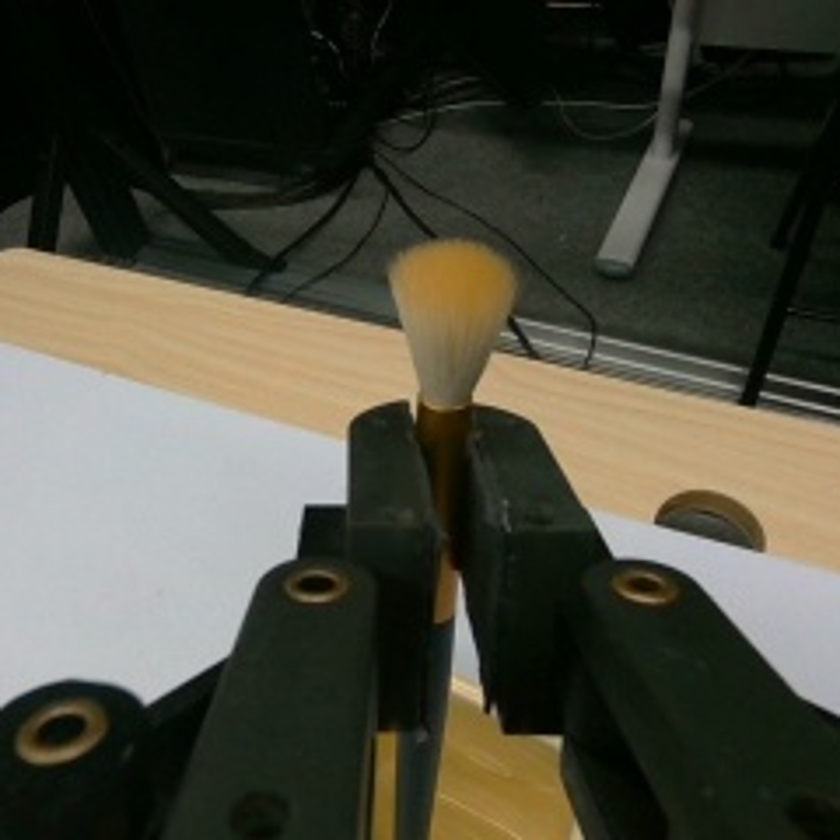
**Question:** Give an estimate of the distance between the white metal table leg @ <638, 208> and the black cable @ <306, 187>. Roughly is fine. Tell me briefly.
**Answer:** About 72 cm, straight-line.

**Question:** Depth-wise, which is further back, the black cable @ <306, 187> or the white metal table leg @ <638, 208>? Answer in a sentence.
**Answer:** The black cable is the farther one.

